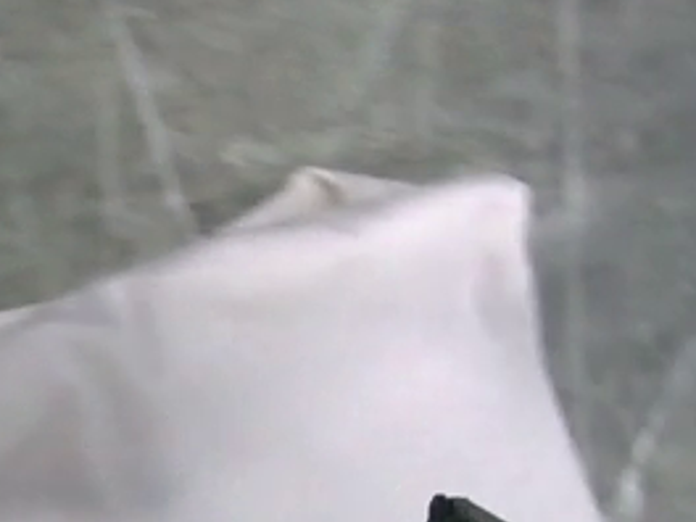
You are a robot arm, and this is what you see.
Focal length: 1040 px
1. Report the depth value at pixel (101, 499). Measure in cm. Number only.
27.4
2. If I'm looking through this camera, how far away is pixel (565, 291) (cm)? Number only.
41.4
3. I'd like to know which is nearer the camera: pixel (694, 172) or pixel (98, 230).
pixel (98, 230)
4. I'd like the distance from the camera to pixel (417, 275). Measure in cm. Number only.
35.7
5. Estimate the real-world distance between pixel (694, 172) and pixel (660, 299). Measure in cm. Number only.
6.5
